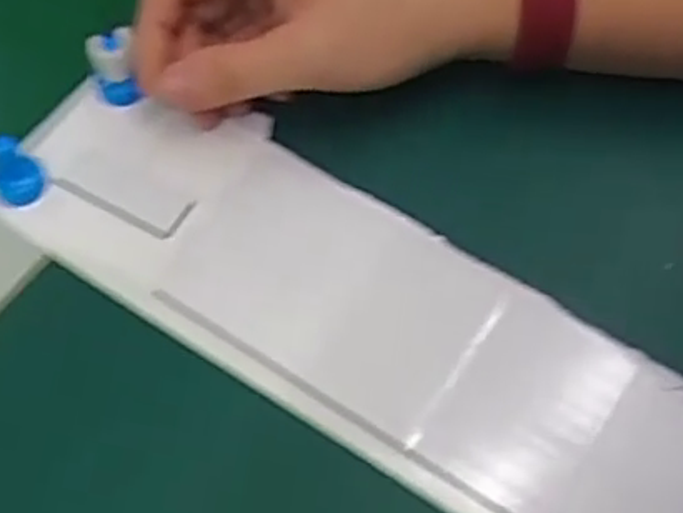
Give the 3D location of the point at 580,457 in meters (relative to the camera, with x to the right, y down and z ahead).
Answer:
(0.074, 0.063, 0.290)

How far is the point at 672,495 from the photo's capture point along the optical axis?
28.3 centimetres

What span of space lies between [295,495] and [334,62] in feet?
0.479

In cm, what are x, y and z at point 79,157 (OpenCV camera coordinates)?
(-9.6, -3.6, 34.5)

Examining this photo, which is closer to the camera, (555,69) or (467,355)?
(467,355)

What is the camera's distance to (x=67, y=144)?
1.141ft

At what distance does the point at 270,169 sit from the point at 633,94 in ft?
0.466

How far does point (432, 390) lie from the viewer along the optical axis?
0.983 ft

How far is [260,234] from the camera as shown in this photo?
1.064 feet

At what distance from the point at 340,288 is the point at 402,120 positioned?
7.4 cm

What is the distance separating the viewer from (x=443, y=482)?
283 mm

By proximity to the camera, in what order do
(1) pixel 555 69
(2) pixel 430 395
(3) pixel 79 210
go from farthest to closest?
(1) pixel 555 69
(3) pixel 79 210
(2) pixel 430 395

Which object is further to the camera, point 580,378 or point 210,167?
point 210,167

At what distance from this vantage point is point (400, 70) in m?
0.332

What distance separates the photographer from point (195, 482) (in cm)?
29.0

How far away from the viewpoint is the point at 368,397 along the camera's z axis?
296 mm

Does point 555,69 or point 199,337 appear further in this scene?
point 555,69

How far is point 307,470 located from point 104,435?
0.064m

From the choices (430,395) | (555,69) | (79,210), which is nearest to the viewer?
(430,395)

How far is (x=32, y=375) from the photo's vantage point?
295 mm

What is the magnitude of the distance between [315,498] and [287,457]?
1.6cm

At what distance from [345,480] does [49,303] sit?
114mm

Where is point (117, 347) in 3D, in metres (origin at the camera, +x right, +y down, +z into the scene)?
(-0.073, 0.030, 0.305)
